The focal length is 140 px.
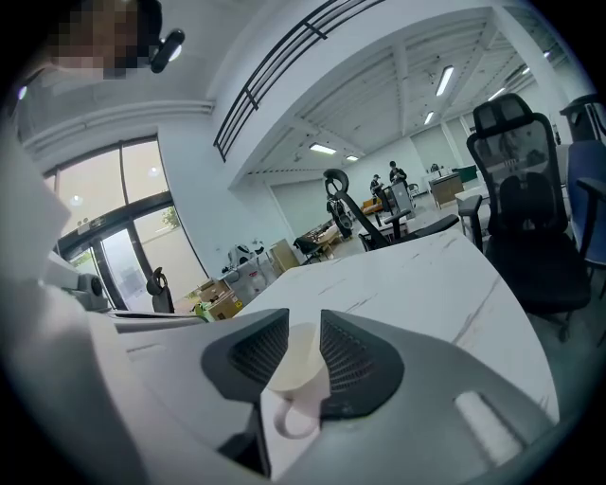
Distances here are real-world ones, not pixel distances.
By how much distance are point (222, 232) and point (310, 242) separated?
2.03 m

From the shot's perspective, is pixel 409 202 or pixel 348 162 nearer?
pixel 409 202

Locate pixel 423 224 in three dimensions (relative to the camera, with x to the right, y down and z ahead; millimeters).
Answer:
(2590, -342, 2583)

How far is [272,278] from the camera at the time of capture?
2865 millimetres

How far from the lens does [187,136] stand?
89.88 inches

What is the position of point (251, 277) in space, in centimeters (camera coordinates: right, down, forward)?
(-89.3, 60.9, 226.4)

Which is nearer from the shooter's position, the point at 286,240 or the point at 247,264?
the point at 247,264

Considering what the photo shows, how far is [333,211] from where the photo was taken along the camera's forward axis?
159.86 inches

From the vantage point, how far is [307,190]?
16.242 feet

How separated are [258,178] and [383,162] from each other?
411.9 cm

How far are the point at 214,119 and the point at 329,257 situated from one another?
4.61 meters

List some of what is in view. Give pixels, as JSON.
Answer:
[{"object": "cup", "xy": [298, 380]}]

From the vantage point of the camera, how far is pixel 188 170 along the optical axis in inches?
90.54

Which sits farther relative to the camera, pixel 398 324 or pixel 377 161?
pixel 377 161

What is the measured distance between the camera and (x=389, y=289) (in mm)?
276

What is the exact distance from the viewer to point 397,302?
0.758ft

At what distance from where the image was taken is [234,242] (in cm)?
276.9

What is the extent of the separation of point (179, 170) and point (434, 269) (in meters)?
3.71
